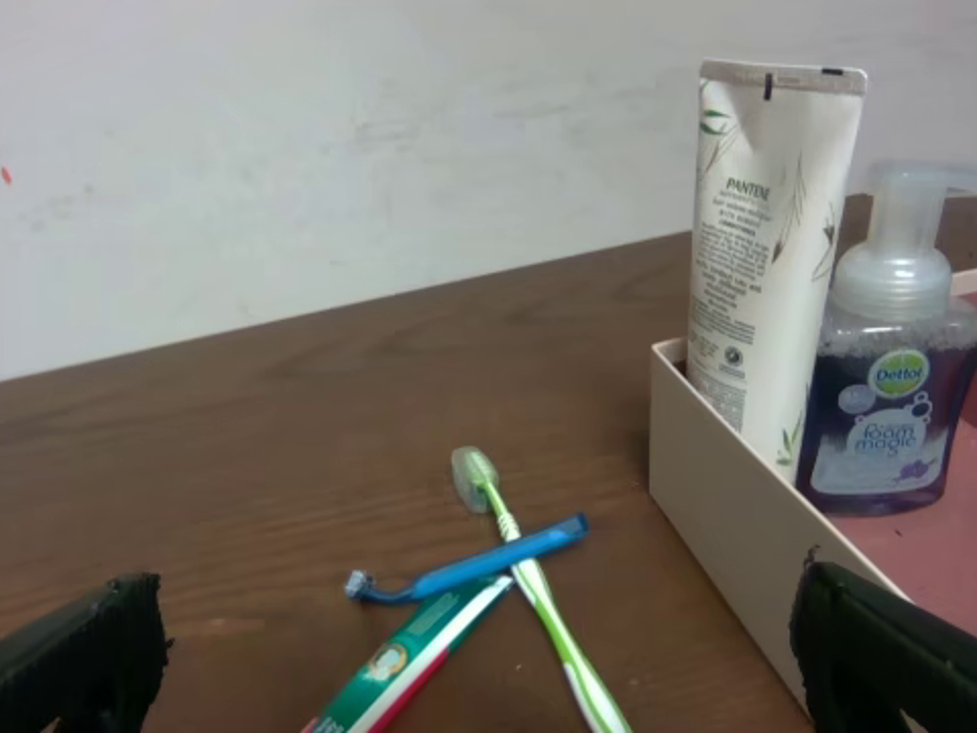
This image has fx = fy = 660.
- If the gripper moved right, as seen from its wrist camera, would that carry it toward the tube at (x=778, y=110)?
= yes
- If detections are sorted by top-left-origin y in ascending order, which comes first, the tube or the bottle at (x=904, y=334)?
= the tube
- If an object sitting exactly at the photo's centre swapped places with the tube, which way would that object move, left or right?
= right
- If detections are sorted by top-left-origin y in descending order, which comes first, the tube or the bottle at (x=904, y=334)?
= the bottle
